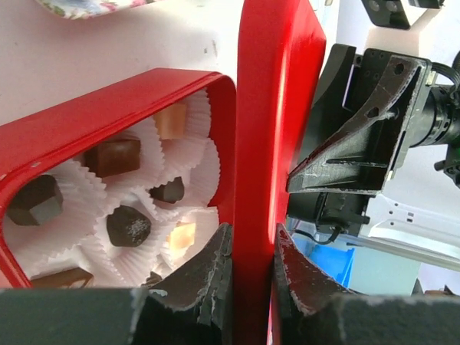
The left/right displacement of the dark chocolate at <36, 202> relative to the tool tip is 4.3 inches left.
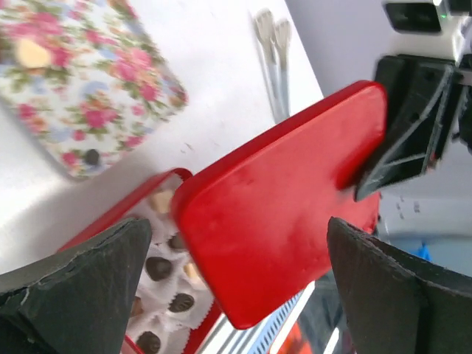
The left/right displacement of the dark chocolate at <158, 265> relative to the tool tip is 3.9 inches left.
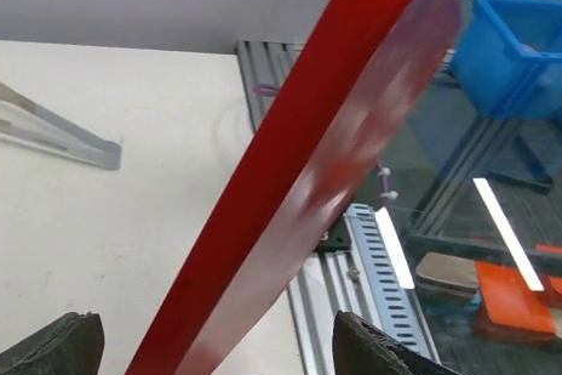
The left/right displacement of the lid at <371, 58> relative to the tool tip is 1.3 inches right.
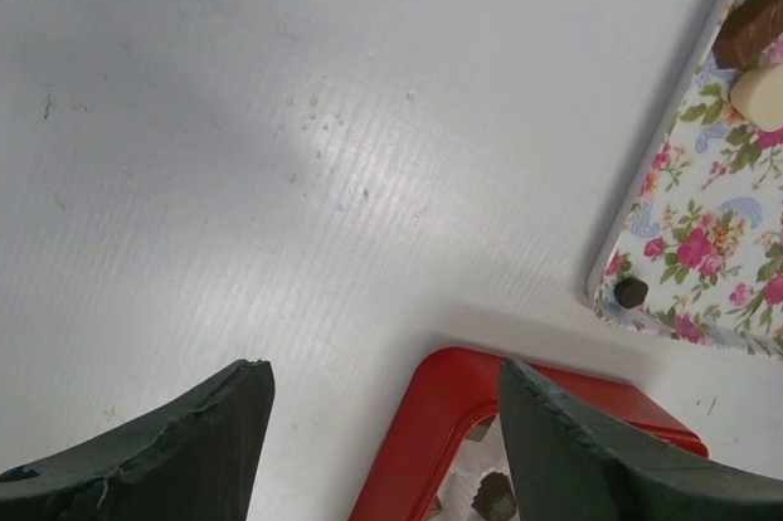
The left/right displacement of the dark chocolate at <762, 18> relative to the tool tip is 7.2 inches right.
